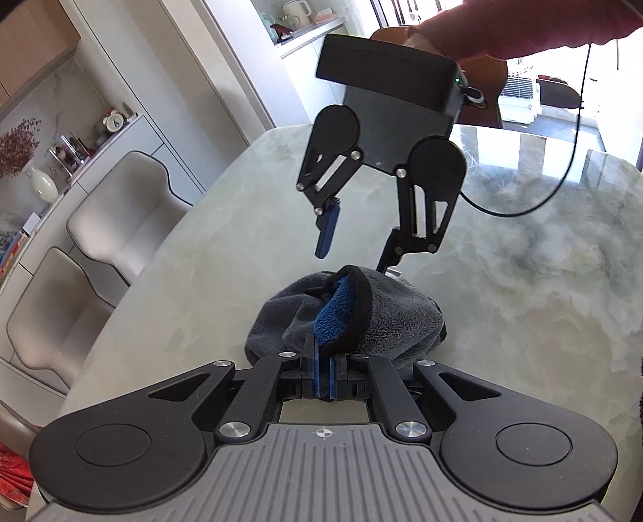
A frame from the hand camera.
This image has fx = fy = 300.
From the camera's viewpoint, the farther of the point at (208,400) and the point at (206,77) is the point at (206,77).
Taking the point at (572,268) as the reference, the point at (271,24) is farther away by 117.6 cm.
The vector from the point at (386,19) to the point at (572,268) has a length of 237.0 cm.
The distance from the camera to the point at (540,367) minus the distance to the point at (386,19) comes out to -143.4 cm.
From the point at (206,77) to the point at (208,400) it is 158.7 cm.
